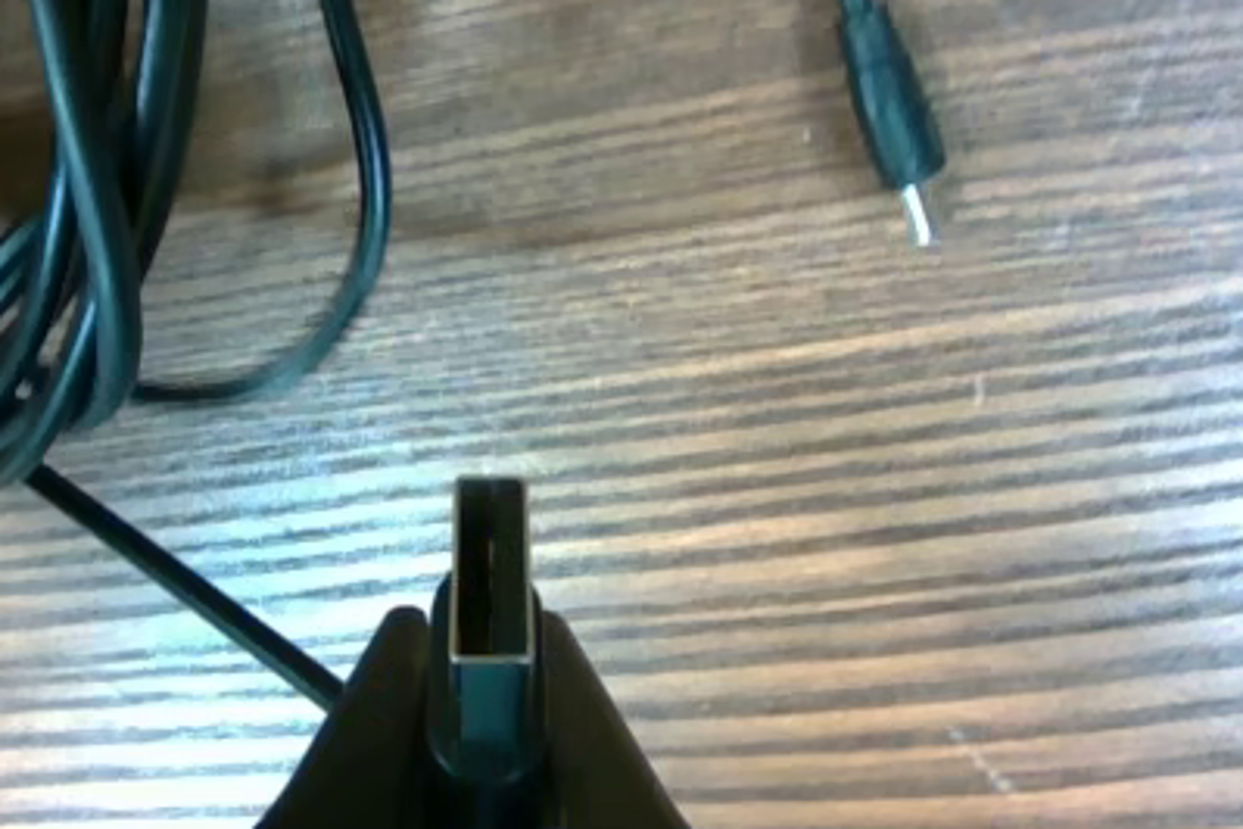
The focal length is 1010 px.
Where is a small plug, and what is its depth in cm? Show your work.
Location: (889, 101)
Edges: (858, 7), (936, 241)
Span in the image = √((936 - 858)² + (241 - 7)²) = 247 px
Real span ≈ 3.1 cm
Distance = focal length · real span / span in the image = 1010 · 3.1 / 247 = 12.7 cm
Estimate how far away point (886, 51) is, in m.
0.12
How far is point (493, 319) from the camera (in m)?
0.14
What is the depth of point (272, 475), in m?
0.16
